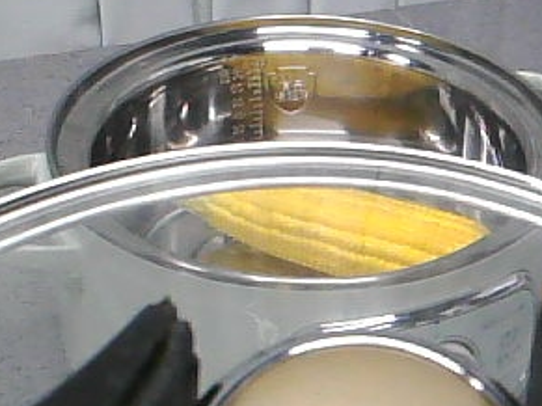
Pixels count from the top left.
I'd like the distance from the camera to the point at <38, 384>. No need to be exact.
Around 47cm
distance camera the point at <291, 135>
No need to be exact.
Around 53cm
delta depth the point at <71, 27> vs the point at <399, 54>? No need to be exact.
Around 28cm
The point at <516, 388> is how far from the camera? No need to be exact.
Around 21cm
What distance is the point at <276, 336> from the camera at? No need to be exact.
Around 22cm
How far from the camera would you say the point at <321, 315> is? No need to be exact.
Around 22cm
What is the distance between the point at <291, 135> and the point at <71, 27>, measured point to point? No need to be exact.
Around 32cm
